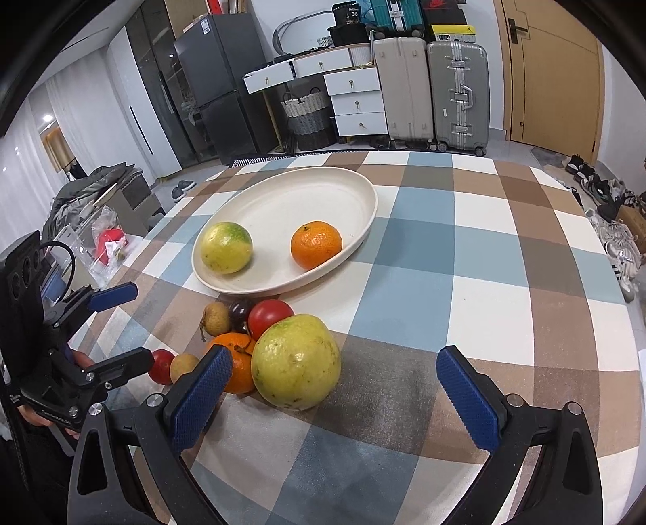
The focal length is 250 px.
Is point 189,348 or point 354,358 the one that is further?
point 189,348

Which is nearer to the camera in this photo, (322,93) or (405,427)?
(405,427)

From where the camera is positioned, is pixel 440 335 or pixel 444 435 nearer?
pixel 444 435

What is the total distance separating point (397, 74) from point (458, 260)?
1.724 metres

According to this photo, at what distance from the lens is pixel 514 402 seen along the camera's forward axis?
6.0cm

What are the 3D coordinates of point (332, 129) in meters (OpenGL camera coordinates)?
(-0.020, 1.350, -1.952)

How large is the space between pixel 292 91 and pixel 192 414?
2.658m

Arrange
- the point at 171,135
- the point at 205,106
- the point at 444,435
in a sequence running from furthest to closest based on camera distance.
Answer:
the point at 171,135 > the point at 205,106 > the point at 444,435

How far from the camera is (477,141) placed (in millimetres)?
1404

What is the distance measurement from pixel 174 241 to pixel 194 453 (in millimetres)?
323

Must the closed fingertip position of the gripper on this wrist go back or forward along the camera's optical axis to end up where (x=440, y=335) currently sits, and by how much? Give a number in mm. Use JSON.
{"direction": "forward", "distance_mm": 34}

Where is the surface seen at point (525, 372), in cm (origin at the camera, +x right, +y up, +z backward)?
(13.3, -6.6, -12.6)

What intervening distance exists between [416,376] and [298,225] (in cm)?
20.5

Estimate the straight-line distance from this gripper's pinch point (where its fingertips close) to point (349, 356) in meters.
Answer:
0.045

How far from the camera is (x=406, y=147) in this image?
5.356 feet

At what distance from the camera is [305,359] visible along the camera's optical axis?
4.83 inches

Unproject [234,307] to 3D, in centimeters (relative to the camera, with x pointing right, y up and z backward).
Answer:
(-8.1, -2.3, -18.7)

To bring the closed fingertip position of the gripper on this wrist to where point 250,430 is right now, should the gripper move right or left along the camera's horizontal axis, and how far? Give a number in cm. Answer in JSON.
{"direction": "left", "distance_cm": 6.0}

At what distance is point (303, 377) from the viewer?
0.119 metres

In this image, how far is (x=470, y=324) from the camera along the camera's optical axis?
0.162 m

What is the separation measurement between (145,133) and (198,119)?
1.192 meters

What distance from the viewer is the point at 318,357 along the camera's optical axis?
0.416 ft

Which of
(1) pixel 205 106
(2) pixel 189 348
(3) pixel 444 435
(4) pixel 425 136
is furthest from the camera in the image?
(1) pixel 205 106

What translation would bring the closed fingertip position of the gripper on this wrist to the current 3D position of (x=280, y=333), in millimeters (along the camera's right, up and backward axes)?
(-31, 6, -3)

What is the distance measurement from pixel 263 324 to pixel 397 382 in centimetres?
10.0

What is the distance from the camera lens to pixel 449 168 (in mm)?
314

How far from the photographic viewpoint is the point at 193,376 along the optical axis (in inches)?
3.09
